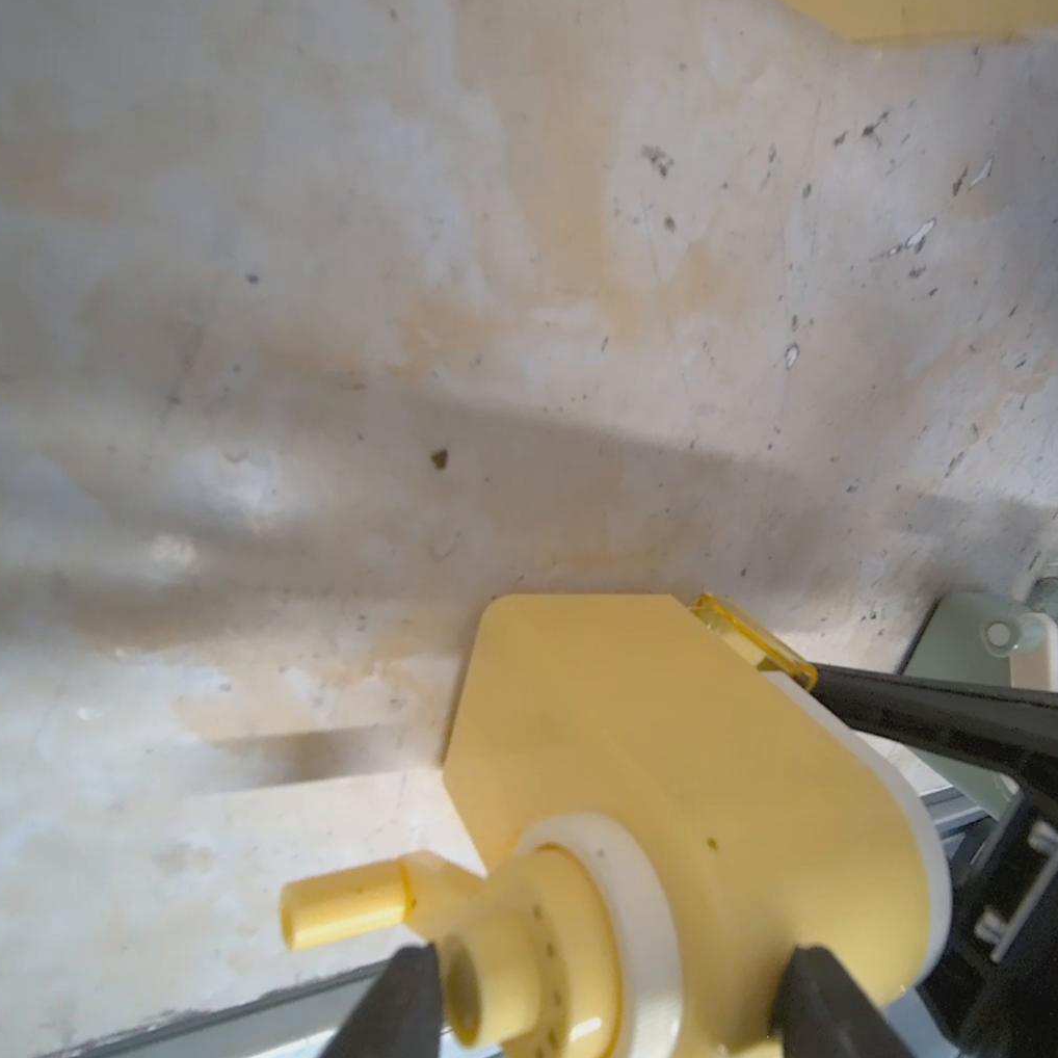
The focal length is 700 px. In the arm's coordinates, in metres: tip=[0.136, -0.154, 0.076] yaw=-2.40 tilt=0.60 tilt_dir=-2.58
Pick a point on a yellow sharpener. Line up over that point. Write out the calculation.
Yellow sharpener: pixel (650, 754)
Where the gripper would land: (580, 950)
Offset right in the picture ≈ 0.021 m
Offset up in the picture ≈ 0.012 m
Picture right, in the arm's axes = (cos(yaw), sin(yaw)) = (cos(-2.40), sin(-2.40)) = (-0.737, -0.675)
Picture up, in the arm's axes = (-sin(yaw), cos(yaw)) = (0.675, -0.737)
Move = offset right × picture right + offset up × picture up = 0.021 × (-0.737, -0.675) + 0.012 × (0.675, -0.737) = (-0.007, -0.023) m
New position = tip + move = (0.136, -0.154) + (-0.007, -0.023) = (0.129, -0.177) m
Length of the move = √((-0.007)² + (-0.023)²) = 0.024 m
Lined up before moving (within 0.02 m)? 0.024 ≥ 0.02, so no
